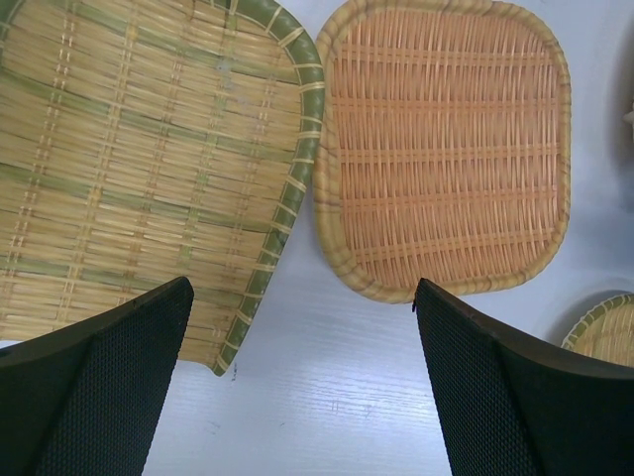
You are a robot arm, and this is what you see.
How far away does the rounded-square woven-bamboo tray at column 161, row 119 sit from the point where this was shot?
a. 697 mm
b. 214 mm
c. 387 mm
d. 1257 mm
b
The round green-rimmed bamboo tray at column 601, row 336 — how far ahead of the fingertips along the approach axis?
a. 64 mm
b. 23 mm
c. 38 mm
a
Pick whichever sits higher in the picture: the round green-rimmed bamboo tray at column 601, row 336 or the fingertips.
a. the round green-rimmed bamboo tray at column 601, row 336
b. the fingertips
b
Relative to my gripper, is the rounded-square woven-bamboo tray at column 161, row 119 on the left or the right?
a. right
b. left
b
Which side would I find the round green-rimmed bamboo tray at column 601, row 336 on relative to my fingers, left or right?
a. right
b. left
a
